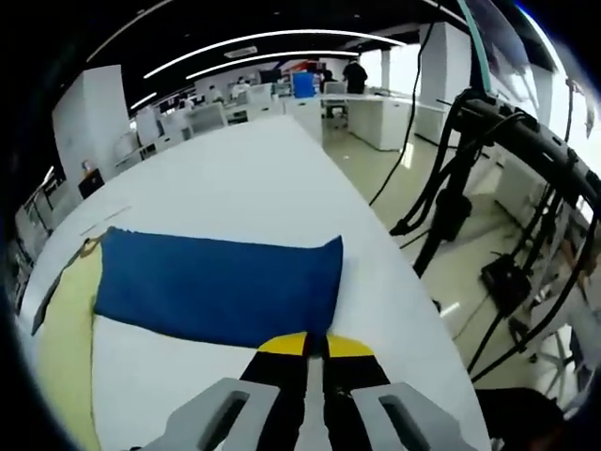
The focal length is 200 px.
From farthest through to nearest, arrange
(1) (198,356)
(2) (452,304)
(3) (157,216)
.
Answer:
(2) (452,304) → (3) (157,216) → (1) (198,356)

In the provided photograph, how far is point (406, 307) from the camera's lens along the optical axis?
0.467ft

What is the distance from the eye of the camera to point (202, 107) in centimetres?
150.9

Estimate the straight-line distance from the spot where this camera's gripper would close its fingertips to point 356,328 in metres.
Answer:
0.026

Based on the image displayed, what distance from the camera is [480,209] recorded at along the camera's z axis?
4.788ft

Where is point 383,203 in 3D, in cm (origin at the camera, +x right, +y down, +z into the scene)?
(60.9, -32.0, 157.1)

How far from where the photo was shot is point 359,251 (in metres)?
0.190

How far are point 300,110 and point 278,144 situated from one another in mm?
1800

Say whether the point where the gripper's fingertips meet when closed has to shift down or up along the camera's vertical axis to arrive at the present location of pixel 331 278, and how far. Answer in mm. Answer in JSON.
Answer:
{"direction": "up", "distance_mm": 25}

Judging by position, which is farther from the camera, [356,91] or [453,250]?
[356,91]

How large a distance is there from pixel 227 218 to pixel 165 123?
8.043ft

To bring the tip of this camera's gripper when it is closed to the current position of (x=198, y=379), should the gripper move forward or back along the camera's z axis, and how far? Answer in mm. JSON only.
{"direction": "back", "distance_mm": 19}

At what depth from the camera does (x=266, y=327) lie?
0.451 ft

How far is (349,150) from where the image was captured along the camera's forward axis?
2.446 m

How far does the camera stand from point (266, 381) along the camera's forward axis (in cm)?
6.1

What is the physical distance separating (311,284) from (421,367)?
0.367 ft

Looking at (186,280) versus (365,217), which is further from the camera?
(365,217)

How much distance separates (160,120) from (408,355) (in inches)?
108.89

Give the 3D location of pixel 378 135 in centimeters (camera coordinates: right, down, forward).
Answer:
(90.2, -140.8, 226.9)

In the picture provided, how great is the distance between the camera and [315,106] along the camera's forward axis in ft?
5.945

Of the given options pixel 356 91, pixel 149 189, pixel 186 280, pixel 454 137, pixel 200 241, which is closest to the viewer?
pixel 186 280

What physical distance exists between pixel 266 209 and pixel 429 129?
380.5 cm

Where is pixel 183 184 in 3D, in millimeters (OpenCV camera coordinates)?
(-278, -125, 358)

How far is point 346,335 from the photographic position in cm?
13.3

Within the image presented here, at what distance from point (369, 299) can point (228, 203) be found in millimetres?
234

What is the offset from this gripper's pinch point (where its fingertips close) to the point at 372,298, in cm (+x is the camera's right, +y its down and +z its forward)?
(3.9, -0.9, 2.5)

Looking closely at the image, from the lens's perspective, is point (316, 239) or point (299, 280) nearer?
point (299, 280)
